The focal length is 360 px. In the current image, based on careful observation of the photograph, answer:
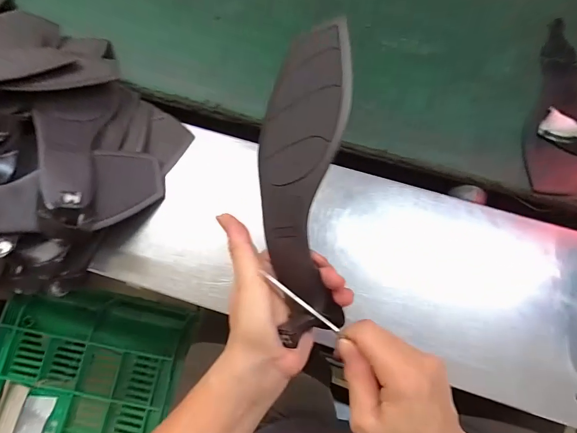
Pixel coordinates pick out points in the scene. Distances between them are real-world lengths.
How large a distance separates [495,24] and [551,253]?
324 millimetres

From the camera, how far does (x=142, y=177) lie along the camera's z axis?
403 mm

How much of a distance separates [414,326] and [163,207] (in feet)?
1.00

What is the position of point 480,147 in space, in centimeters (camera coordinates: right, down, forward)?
(23.5, -8.4, 43.9)

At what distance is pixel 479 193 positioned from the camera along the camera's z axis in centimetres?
43.0

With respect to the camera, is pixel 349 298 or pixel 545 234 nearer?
pixel 349 298

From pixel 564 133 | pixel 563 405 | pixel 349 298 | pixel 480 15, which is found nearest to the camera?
pixel 349 298

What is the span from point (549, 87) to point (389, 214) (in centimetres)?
30.6

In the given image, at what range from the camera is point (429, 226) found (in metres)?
0.40

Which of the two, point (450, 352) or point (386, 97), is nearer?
point (450, 352)

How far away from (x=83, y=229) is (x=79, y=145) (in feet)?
0.29

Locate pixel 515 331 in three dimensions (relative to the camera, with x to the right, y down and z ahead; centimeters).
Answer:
(23.6, 11.9, 36.2)

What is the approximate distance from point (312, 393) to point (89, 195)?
1.106 feet

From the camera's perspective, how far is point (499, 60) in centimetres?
48.8

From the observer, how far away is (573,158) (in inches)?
16.67

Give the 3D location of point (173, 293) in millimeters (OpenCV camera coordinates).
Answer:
(-125, 84, 386)

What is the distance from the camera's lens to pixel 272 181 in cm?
27.3

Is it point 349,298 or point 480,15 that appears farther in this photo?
point 480,15

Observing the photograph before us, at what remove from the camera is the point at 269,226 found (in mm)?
275

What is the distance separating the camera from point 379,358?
245mm

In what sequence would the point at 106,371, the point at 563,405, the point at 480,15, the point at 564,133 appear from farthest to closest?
the point at 106,371 > the point at 480,15 > the point at 564,133 > the point at 563,405

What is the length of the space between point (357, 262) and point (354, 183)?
0.295 feet

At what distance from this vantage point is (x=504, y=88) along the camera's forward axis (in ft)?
1.56
